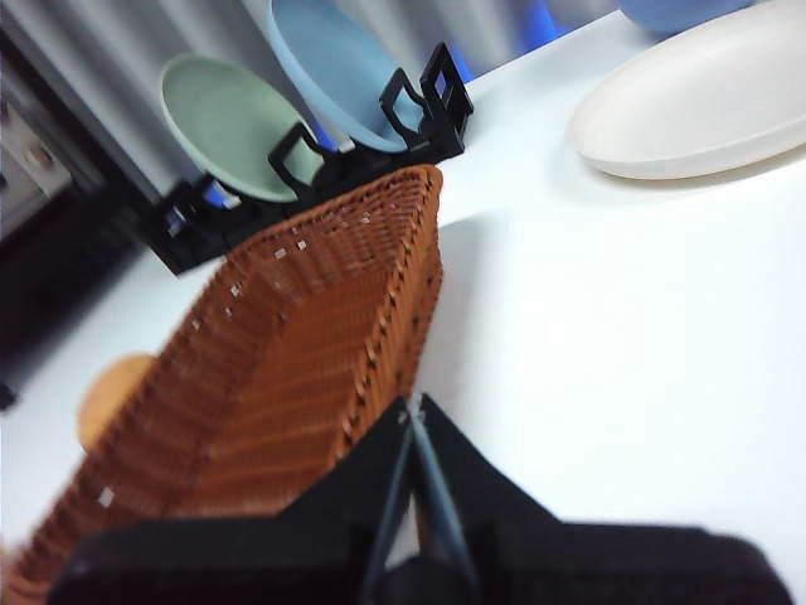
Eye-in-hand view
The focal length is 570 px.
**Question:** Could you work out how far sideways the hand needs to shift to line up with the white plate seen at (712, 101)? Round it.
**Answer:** 20 centimetres to the right, more or less.

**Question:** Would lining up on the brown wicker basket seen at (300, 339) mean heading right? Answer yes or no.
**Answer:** No.

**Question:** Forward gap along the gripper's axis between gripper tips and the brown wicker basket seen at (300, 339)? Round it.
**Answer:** 27 centimetres from the fingertips.

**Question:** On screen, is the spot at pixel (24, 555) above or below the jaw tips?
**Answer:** The spot at pixel (24, 555) appears below the jaw tips in the photo.

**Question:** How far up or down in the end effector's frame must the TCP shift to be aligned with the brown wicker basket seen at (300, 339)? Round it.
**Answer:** Go 10 centimetres down.

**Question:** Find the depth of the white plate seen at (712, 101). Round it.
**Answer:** I'd say 38 centimetres.

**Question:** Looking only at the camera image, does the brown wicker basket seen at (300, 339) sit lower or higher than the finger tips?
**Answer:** The brown wicker basket seen at (300, 339) is higher in the camera image.

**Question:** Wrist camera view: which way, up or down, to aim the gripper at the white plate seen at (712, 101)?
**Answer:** Move the hand up.

